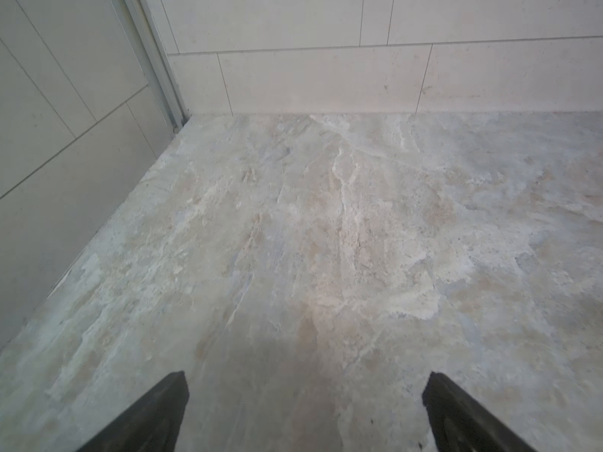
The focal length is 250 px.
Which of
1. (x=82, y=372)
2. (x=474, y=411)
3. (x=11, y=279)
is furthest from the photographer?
(x=11, y=279)

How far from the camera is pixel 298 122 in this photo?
1.239 feet

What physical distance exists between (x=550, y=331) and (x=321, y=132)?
30.0 cm

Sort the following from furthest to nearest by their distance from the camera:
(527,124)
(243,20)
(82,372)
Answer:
(243,20) → (527,124) → (82,372)

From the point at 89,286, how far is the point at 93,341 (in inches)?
2.09

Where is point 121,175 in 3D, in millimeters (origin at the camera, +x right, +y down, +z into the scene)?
(-237, -62, 346)

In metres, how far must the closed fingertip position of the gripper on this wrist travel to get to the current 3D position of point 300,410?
0.07

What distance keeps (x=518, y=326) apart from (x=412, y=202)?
0.404 ft

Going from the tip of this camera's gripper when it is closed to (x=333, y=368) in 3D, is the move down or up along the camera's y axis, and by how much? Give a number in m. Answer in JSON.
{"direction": "down", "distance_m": 0.031}

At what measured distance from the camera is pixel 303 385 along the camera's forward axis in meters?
0.15

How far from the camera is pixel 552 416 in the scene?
0.13 meters

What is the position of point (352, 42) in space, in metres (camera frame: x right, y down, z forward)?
(0.072, -0.236, 0.354)

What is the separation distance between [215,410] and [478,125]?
0.41 meters

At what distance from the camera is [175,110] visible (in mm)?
434

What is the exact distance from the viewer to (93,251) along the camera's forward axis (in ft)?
0.80

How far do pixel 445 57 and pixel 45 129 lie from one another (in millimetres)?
474

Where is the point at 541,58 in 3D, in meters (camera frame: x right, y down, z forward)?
(0.311, -0.202, 0.323)

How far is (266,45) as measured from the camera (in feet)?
1.24

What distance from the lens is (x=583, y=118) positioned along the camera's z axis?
31.6 centimetres

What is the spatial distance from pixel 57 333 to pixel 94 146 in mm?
214

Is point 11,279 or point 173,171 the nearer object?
point 11,279

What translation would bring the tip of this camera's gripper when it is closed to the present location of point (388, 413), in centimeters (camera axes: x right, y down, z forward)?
(4.8, 4.6, 4.8)

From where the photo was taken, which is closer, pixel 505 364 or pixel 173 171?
pixel 505 364

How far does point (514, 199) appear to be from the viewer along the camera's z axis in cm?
23.7

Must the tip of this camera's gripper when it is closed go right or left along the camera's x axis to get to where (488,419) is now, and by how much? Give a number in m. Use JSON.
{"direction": "right", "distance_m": 0.049}

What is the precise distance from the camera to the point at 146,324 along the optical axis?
0.624 ft
